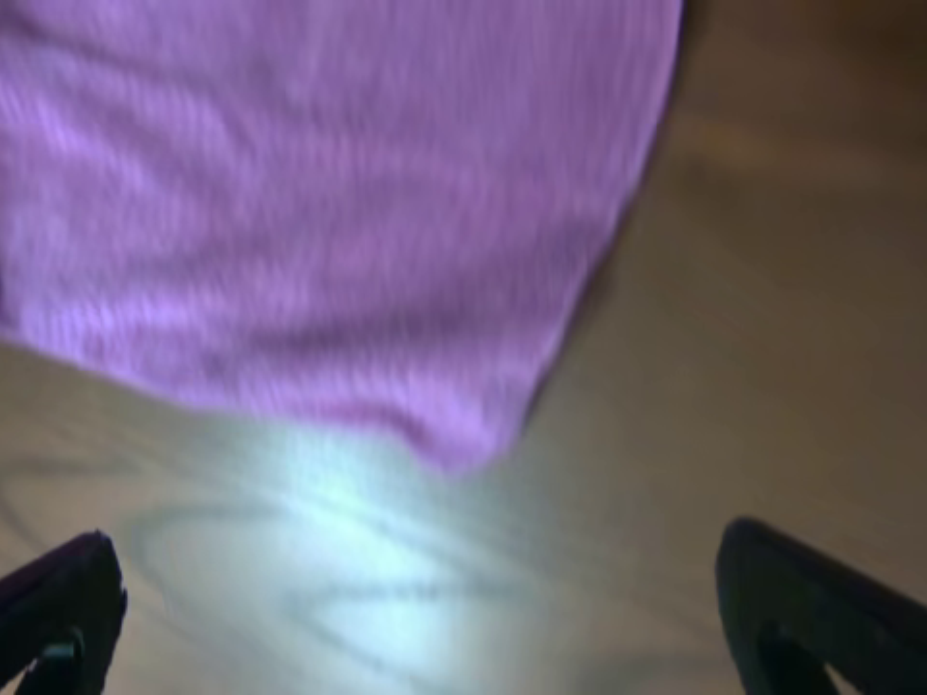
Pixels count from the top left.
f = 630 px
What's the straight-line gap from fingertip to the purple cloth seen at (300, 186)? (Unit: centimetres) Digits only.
20.6
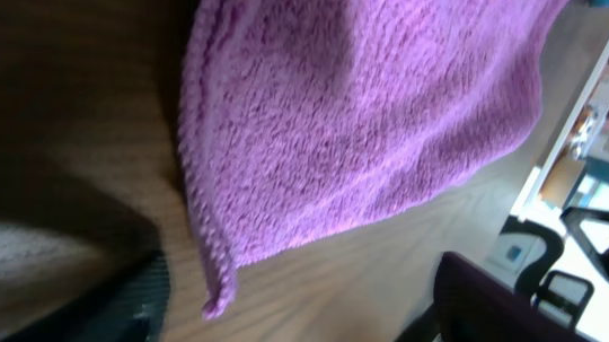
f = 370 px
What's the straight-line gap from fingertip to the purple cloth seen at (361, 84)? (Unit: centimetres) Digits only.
7.0
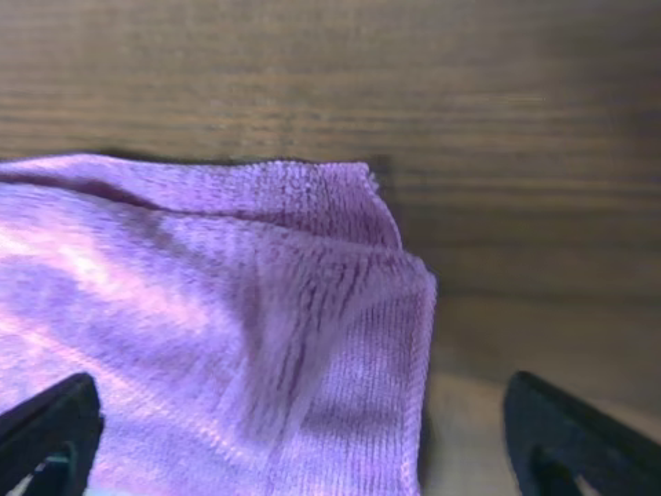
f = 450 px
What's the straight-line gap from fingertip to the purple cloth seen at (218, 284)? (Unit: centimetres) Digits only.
6.7
